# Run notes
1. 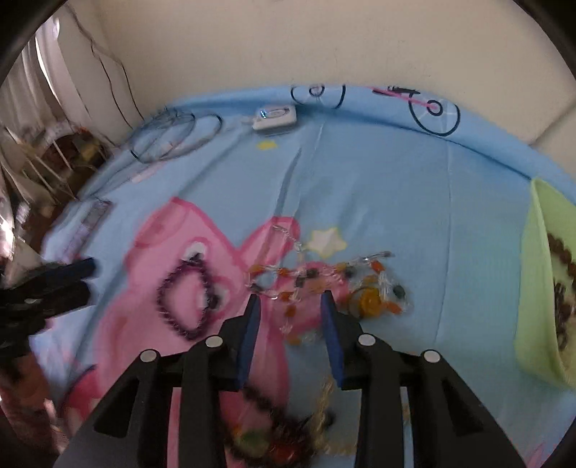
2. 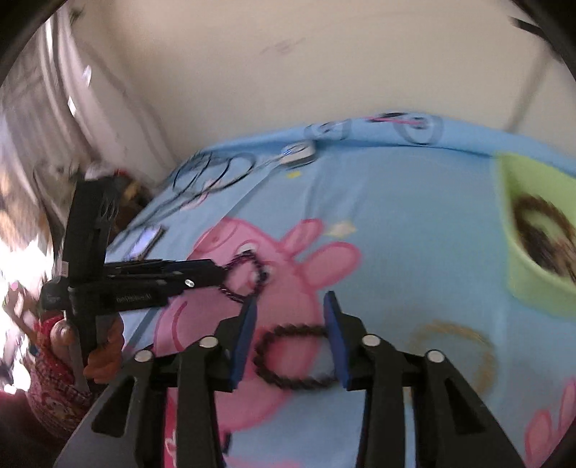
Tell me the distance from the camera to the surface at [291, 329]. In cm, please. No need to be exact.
roughly 16 cm
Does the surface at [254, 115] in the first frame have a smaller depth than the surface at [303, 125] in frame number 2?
yes
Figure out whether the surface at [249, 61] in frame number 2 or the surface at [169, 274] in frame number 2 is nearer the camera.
the surface at [169, 274] in frame number 2
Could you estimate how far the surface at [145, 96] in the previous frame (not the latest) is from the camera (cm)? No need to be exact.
roughly 42 cm
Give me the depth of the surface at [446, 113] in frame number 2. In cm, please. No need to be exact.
roughly 24 cm
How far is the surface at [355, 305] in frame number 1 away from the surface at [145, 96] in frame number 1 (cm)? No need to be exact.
roughly 69 cm
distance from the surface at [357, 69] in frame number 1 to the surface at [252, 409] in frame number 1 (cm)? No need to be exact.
roughly 37 cm
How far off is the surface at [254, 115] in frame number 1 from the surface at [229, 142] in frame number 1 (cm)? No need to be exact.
roughly 7 cm
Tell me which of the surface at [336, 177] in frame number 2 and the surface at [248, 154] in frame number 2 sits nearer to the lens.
the surface at [336, 177] in frame number 2
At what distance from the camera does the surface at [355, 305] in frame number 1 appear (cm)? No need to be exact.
roughly 12 cm
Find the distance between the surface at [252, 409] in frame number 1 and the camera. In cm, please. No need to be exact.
roughly 10 cm
